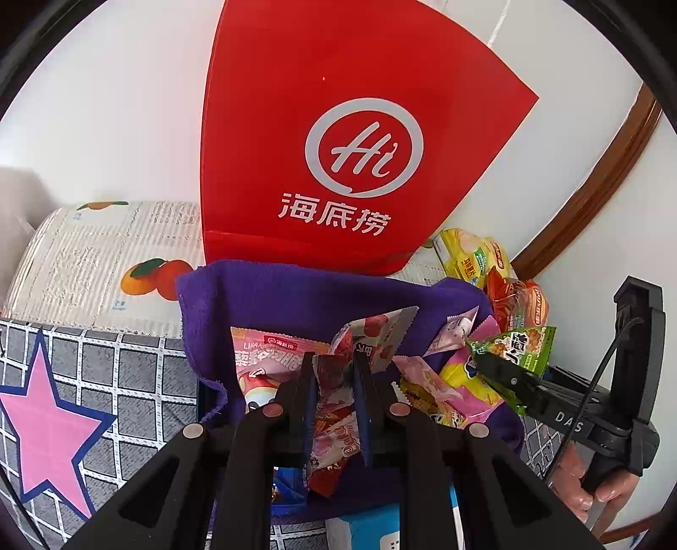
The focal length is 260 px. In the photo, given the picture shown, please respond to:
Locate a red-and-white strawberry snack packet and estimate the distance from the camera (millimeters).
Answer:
[372,334], 128 millimeters

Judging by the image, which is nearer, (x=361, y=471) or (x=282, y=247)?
(x=361, y=471)

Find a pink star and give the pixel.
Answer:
[46, 418]

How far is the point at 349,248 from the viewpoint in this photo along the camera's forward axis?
251 millimetres

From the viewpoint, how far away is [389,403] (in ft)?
0.268

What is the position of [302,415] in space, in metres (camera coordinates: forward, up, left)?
(0.076, -0.038, 0.010)

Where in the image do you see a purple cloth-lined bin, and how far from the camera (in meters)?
(271, 296), 0.229 meters

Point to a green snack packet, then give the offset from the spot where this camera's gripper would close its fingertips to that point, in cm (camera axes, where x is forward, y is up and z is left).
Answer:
[521, 342], offset (3.6, -0.4, -15.0)

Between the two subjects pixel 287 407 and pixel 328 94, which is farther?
pixel 328 94

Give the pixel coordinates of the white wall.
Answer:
(106, 105)

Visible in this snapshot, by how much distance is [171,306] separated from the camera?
0.208 metres

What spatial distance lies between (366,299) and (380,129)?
0.539 feet

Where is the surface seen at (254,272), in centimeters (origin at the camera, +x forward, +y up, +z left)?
(22.0, 1.9, 7.0)

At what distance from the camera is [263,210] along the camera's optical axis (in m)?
0.200

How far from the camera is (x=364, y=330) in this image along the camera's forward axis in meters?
0.125

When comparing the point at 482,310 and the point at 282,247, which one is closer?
the point at 282,247

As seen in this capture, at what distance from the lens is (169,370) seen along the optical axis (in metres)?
0.176

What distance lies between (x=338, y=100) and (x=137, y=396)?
0.257 meters

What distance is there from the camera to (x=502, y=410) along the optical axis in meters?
0.242

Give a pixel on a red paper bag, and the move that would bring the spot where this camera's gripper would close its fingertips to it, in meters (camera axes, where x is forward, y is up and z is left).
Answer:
(339, 140), offset (0.021, 0.136, -0.004)

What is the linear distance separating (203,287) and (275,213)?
3.36 inches

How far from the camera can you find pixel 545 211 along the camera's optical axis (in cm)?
42.3

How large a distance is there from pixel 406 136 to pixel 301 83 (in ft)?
0.259
